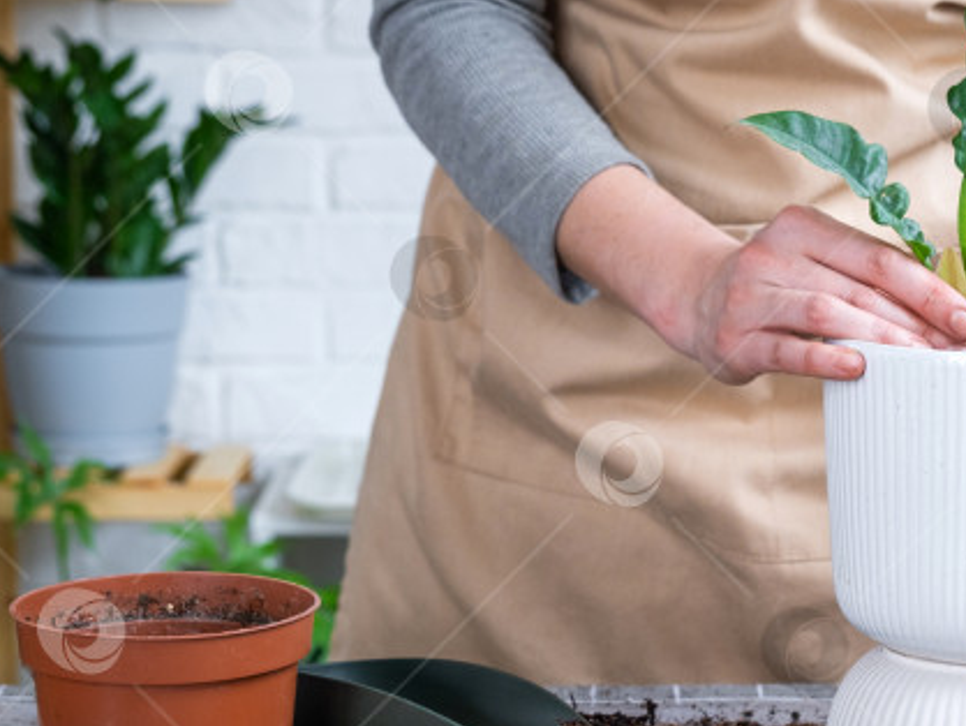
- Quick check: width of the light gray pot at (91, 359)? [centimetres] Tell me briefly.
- My estimate is 18.6 centimetres.
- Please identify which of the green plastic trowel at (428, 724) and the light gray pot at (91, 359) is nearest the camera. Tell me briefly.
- The green plastic trowel is closest.
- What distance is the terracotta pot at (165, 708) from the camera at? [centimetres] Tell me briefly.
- Estimated at 111.5 centimetres.
